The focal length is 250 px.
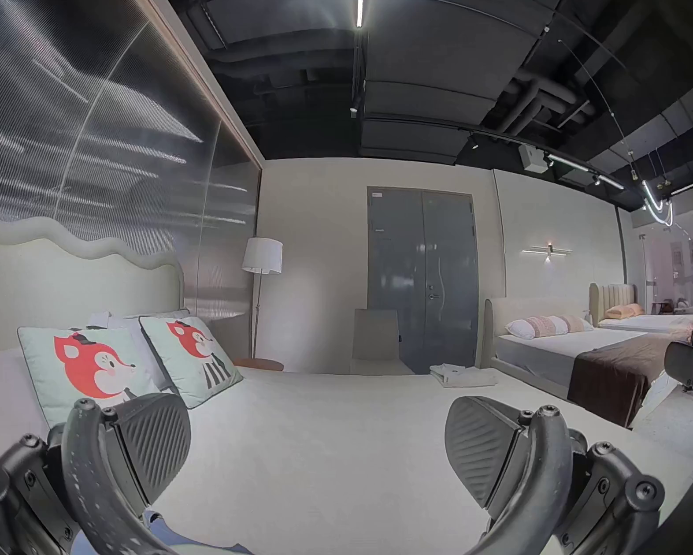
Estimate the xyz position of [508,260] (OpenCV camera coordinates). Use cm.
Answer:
(220.8, -22.8, 297.0)

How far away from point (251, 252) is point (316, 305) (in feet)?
3.484

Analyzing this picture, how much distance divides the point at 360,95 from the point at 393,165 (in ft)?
4.220

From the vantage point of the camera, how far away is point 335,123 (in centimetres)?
312.8

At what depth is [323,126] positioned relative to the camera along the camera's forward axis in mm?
3126

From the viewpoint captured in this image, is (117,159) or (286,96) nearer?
(117,159)

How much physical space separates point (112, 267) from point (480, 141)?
4411mm

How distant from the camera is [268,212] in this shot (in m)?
2.997

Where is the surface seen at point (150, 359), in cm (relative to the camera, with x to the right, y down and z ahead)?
(-76.1, 32.6, 74.7)

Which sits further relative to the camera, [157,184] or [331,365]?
[331,365]

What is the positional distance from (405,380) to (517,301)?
247.3 cm

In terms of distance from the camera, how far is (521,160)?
3.135 meters

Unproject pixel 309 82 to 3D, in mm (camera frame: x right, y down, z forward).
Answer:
(-429, -2673, 2727)

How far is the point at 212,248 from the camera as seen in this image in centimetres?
190.1

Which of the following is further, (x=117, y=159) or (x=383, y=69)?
(x=383, y=69)

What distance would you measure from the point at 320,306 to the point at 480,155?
10.364ft

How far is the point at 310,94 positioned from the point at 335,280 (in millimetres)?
2657

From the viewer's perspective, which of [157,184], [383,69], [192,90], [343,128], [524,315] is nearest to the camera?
[157,184]

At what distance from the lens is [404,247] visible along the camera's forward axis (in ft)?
9.797

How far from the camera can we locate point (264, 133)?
313.2 cm

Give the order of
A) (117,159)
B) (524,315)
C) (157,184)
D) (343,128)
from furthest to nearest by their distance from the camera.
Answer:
(343,128) → (524,315) → (157,184) → (117,159)

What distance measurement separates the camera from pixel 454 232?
3008mm

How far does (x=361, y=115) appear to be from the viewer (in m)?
2.290
